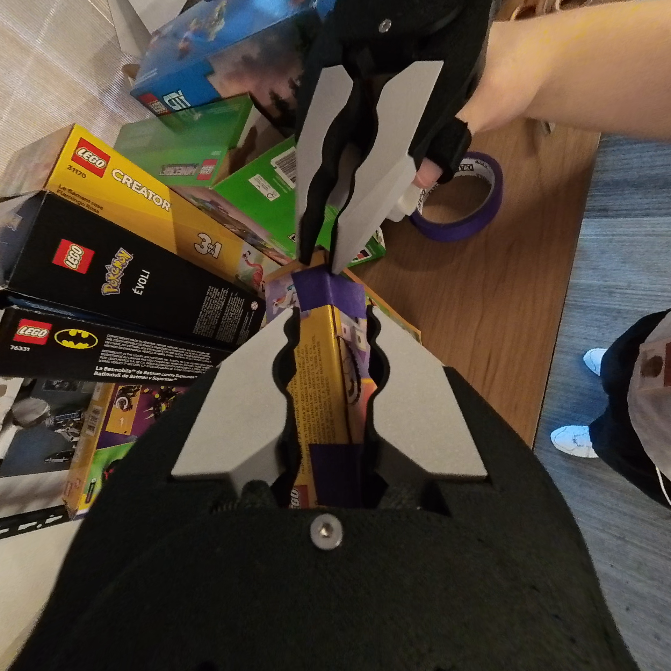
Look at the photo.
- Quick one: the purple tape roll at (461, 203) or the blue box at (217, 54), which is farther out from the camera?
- Seen from the camera, of the blue box at (217, 54) and the purple tape roll at (461, 203) the further one is the purple tape roll.
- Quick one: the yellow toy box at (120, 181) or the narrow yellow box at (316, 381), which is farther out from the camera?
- Seen from the camera, of the narrow yellow box at (316, 381) and the yellow toy box at (120, 181) the further one is the yellow toy box.
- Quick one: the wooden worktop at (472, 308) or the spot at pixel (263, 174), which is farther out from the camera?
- Seen from the camera, of the spot at pixel (263, 174) and the wooden worktop at (472, 308) the further one is the wooden worktop at (472, 308).
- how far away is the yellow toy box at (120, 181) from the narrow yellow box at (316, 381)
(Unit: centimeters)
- The straight-line distance between the narrow yellow box at (316, 381) and the yellow toy box at (120, 181) is 25.9 cm.
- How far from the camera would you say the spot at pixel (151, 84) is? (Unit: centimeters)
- From the viewpoint of this photo, the spot at pixel (151, 84) is 28.8 cm away.
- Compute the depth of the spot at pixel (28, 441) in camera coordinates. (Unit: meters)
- The spot at pixel (28, 441) lies at roughly 0.313 m from the camera.
